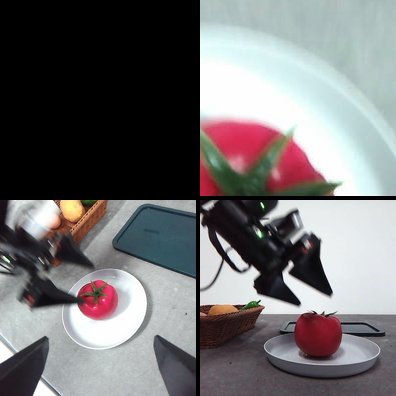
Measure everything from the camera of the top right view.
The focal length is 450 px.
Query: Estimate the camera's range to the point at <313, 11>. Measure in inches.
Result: 10.8 in
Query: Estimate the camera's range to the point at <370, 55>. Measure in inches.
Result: 10.9 in
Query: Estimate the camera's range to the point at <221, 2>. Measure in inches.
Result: 10.0 in
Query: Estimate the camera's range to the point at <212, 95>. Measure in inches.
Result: 8.8 in
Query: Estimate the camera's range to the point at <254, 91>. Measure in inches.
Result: 9.2 in
